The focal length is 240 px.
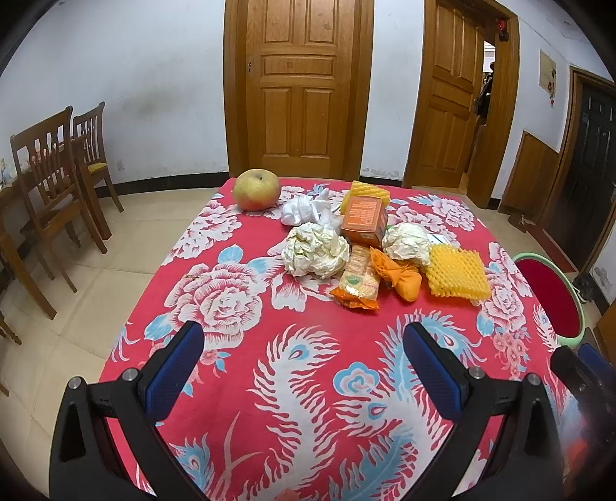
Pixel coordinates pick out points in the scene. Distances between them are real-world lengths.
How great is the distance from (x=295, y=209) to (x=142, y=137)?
1941 millimetres

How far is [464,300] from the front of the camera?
237 mm

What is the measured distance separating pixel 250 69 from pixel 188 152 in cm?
79.8

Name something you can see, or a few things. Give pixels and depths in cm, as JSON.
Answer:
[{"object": "cracker packet", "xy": [357, 279], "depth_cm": 23.1}, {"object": "orange box", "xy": [364, 223], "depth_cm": 26.9}, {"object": "orange wrapper", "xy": [400, 278], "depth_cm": 23.5}, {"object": "apple", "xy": [256, 189], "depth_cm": 33.4}, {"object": "red floral cloth", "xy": [239, 358], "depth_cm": 18.2}]

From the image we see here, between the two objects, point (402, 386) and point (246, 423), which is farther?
point (402, 386)

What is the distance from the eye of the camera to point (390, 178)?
5.509ft

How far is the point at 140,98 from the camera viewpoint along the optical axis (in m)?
1.20

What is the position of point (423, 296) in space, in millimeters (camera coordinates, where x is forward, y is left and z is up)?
(243, -134, -47)

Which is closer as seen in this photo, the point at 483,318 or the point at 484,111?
the point at 483,318

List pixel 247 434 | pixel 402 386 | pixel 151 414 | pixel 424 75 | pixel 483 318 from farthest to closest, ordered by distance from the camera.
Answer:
pixel 424 75
pixel 483 318
pixel 402 386
pixel 247 434
pixel 151 414

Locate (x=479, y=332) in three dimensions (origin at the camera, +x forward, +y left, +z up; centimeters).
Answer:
(20.1, -19.2, -8.6)

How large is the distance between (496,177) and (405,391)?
2316 mm

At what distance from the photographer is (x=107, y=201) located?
1653 millimetres

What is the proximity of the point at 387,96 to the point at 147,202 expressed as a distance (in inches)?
77.92

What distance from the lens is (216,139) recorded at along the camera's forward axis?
4.922 feet

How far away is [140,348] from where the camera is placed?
17.4 cm

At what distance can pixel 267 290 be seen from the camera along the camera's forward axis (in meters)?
0.24

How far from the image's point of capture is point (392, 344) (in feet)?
0.65
